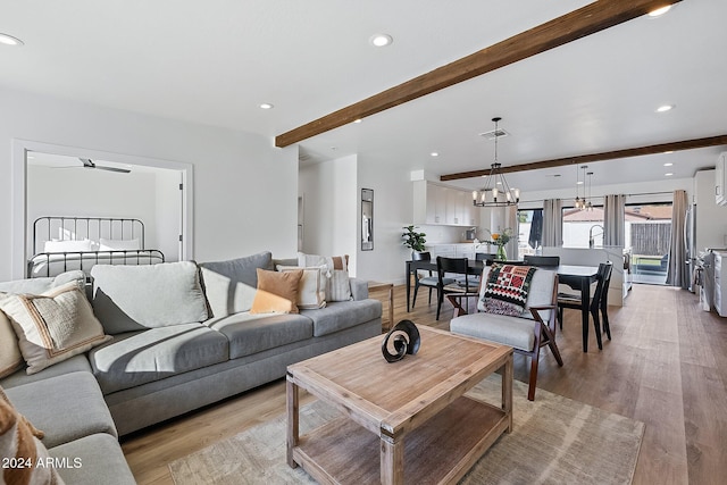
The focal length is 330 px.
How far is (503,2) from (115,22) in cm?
238

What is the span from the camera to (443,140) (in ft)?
16.0

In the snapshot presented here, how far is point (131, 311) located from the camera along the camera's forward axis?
239cm

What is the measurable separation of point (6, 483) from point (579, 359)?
12.2 feet

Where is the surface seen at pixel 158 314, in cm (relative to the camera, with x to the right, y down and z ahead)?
(-153, 54, 247)

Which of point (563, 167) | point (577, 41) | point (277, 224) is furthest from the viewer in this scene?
point (563, 167)

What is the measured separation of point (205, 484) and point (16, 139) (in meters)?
3.50

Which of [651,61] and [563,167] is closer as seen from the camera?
[651,61]

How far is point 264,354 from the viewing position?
249cm

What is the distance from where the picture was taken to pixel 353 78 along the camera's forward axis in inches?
114

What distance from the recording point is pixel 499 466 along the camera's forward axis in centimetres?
168

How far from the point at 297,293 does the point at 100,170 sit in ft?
17.4

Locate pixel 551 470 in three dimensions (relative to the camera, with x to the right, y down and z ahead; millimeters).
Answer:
(941, 1143, 1650)

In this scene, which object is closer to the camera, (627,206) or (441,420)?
(441,420)

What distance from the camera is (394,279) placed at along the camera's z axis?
23.0ft

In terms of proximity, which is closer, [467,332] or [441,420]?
[441,420]

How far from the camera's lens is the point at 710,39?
226cm

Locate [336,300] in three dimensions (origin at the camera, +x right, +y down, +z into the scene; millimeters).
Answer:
(-271, 587, 3342)

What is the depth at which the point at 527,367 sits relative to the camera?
291cm

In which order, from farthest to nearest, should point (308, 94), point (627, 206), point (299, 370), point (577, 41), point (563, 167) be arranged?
point (627, 206) > point (563, 167) > point (308, 94) > point (577, 41) > point (299, 370)

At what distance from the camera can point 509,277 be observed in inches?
118

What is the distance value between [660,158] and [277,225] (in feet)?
21.4

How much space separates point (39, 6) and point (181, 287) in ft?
6.34
